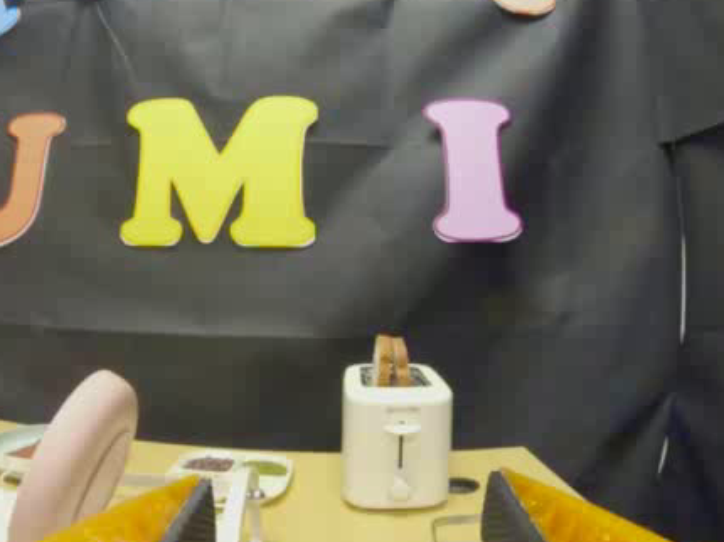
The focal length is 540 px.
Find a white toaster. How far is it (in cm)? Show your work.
Location: (396, 419)
Edges: (342, 436), (450, 436)
Size in pixels = 450 − 342 = 108 px
True size ≈ 11.7 cm
Distance = focal length × true size / size in pixels = 540 × 11.7 / 108 = 58.5 cm
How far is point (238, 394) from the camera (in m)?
0.87
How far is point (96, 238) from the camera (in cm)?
86.3
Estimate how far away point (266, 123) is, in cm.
92.1
